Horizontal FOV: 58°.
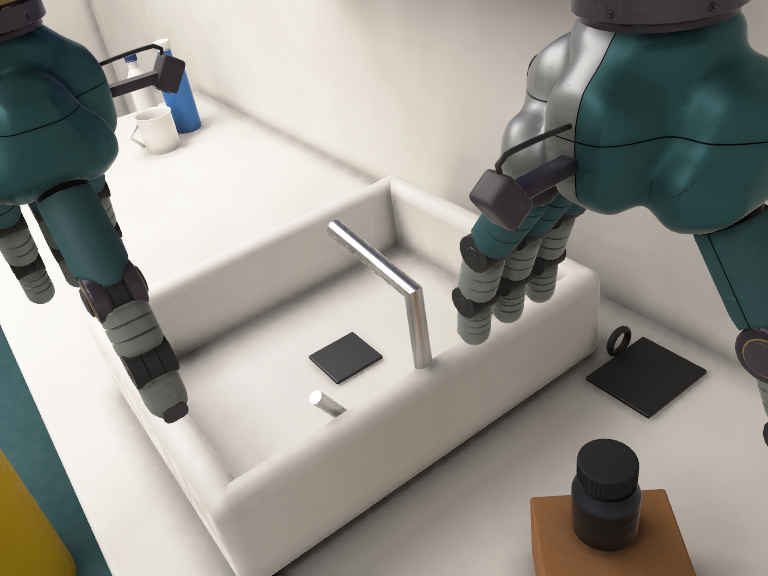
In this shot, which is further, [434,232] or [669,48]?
[434,232]

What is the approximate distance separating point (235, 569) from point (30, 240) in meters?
0.389

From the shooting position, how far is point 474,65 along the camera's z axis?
3.545 ft

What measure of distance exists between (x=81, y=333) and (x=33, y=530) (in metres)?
0.737

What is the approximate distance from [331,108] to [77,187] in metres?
1.112

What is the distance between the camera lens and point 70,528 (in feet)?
6.364

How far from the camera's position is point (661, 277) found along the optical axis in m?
0.959

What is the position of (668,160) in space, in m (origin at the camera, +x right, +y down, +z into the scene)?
(0.135, -0.061, 0.331)

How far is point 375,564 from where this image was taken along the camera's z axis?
2.469 feet

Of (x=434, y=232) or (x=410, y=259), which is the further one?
(x=410, y=259)

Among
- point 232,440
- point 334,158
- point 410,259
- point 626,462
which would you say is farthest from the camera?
point 334,158

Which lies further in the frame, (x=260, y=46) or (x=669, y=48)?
(x=260, y=46)

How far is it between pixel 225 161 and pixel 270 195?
10.14 inches

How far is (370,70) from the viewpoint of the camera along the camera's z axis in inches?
52.25

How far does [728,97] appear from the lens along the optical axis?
310mm

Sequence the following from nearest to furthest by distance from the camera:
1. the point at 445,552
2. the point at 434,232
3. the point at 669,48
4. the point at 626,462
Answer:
the point at 669,48
the point at 626,462
the point at 445,552
the point at 434,232

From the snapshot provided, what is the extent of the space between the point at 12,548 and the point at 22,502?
0.103 metres

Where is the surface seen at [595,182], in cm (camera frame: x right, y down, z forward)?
(10.5, -5.2, 34.4)

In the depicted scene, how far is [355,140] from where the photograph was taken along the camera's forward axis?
1496mm

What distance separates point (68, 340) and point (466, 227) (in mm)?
693

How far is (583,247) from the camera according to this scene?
3.478 ft

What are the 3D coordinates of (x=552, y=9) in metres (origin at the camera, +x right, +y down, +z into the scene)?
(0.220, -0.364, 0.909)

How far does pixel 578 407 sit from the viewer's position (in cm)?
89.6
